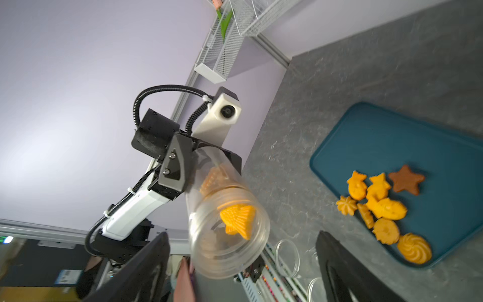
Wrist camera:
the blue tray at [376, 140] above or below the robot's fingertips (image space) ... above
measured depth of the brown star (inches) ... 12.3
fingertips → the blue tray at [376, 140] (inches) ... 17.2
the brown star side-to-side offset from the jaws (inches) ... 11.9 to the right
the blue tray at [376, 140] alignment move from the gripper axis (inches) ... 12.1 to the right; 3.0 down
